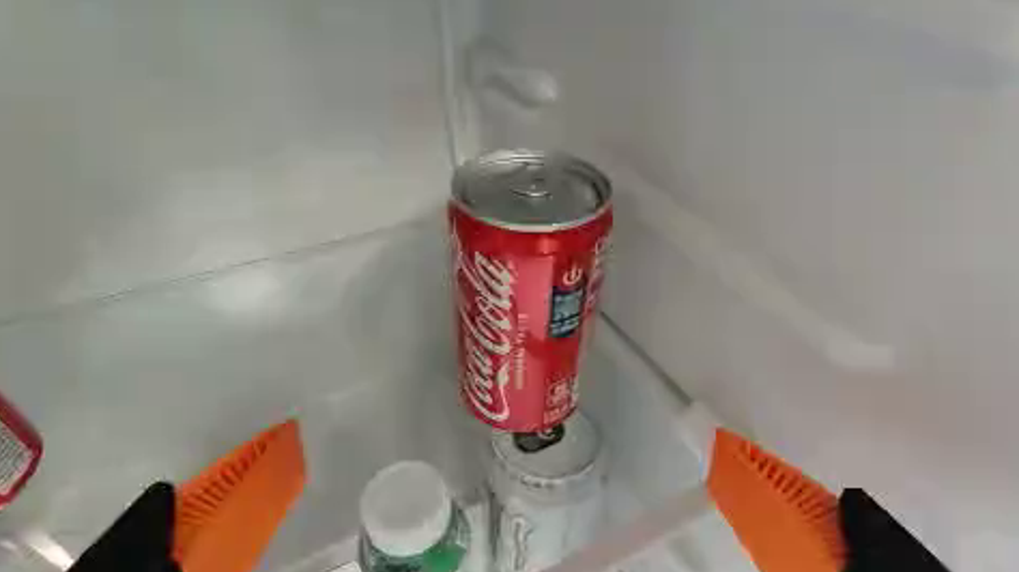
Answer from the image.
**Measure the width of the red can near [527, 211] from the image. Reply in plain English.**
Around 50 millimeters across.

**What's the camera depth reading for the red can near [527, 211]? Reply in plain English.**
Approximately 159 millimeters.

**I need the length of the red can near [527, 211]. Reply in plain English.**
It's about 110 millimeters long.

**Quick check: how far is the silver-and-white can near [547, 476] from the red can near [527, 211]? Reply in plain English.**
My estimate is 123 millimeters.

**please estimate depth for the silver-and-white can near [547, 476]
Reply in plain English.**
Around 227 millimeters.

